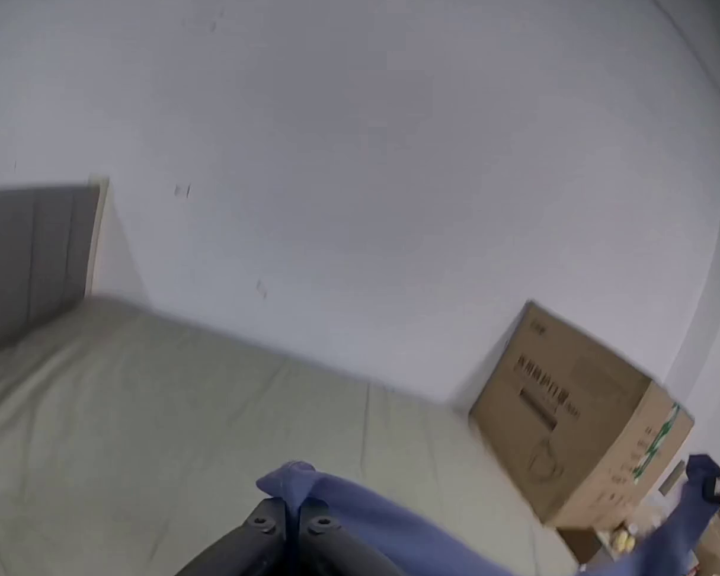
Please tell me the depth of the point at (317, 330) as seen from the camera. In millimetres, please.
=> 1076 millimetres.
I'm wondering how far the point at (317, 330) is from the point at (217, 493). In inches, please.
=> 26.8 inches.
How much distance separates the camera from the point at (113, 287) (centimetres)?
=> 92.5 centimetres.
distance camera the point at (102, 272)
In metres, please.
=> 0.907 metres.
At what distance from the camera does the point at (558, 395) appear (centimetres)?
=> 90.5 centimetres.
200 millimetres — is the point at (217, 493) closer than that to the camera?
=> No.
